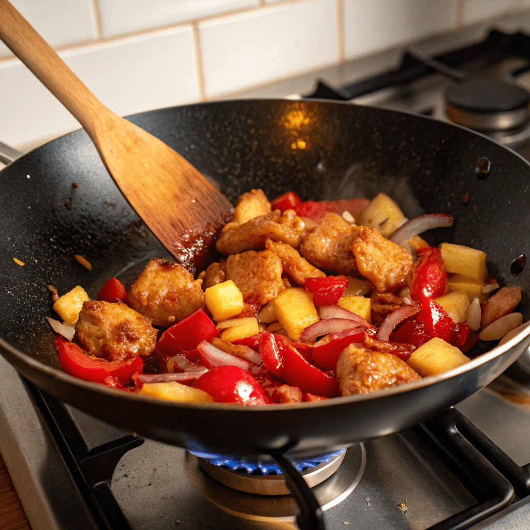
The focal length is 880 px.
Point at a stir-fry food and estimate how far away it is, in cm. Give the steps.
Pixel: (293, 310)
Opposite edges: (54, 339), (519, 288)
Size in the image = √((519 - 54)² + (339 - 288)²) = 468 px
Actual size ≈ 26.4 cm
Depth = focal length × actual size / size in the image = 880 × 26.4 / 468 = 49.6 cm
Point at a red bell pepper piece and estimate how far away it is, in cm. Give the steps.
Pixel: (93, 364)
Opposite edges: (59, 355), (140, 371)
Size in the image = √((140 - 59)² + (371 - 355)²) = 83 px
Actual size ≈ 4.4 cm
Depth = focal length × actual size / size in the image = 880 × 4.4 / 83 = 46.7 cm
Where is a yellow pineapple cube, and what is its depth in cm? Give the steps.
Pixel: (175, 392)
Opposite edges: (141, 388), (212, 398)
Size in the image = √((212 - 141)² + (398 - 388)²) = 72 px
Actual size ≈ 3.4 cm
Depth = focal length × actual size / size in the image = 880 × 3.4 / 72 = 41.6 cm
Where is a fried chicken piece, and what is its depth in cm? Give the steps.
Pixel: (262, 232)
Opposite edges: (216, 244), (304, 223)
Size in the image = √((304 - 216)² + (244 - 223)²) = 90 px
Actual size ≈ 5.5 cm
Depth = focal length × actual size / size in the image = 880 × 5.5 / 90 = 53.8 cm
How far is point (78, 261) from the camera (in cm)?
53.1
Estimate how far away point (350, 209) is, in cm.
57.7
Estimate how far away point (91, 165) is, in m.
0.54
